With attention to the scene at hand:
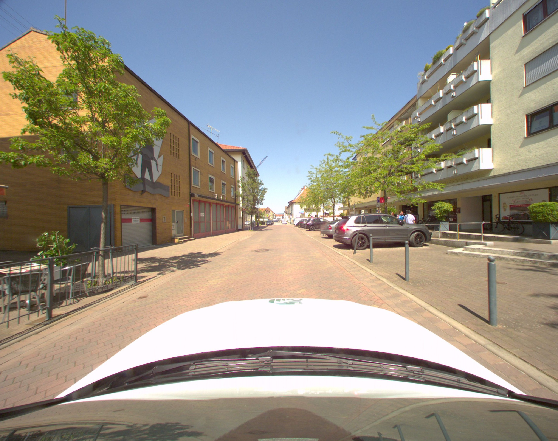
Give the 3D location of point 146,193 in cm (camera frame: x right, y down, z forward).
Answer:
(-849, -157, 1296)

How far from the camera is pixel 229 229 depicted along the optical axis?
2709 cm

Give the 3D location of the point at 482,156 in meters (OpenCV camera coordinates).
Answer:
(12.35, -3.82, 12.94)

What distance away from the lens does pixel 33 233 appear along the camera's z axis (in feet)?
37.3

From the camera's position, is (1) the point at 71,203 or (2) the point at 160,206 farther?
(2) the point at 160,206

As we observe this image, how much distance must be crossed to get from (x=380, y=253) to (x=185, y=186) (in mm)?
15446

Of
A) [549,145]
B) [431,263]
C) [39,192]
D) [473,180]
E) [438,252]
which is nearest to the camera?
[431,263]

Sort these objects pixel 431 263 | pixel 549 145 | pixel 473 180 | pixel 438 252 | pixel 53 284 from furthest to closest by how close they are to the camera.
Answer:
1. pixel 473 180
2. pixel 549 145
3. pixel 438 252
4. pixel 431 263
5. pixel 53 284

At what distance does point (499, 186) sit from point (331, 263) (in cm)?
1225

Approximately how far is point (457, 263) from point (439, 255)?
138 centimetres

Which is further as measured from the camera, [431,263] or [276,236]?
[276,236]

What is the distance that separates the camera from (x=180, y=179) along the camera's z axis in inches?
653

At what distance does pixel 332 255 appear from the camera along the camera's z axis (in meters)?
8.53

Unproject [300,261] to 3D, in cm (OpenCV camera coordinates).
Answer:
(63, 150, 754)

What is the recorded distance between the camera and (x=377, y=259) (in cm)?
714

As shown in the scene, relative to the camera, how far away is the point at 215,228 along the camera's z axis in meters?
22.8

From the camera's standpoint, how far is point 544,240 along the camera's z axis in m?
7.71

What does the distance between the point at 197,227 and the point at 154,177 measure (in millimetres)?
6351

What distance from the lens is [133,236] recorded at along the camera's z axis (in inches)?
487

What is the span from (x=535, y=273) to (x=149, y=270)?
10.6m

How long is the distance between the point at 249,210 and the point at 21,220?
811 inches

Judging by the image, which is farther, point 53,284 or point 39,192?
point 39,192

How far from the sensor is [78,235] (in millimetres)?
10935
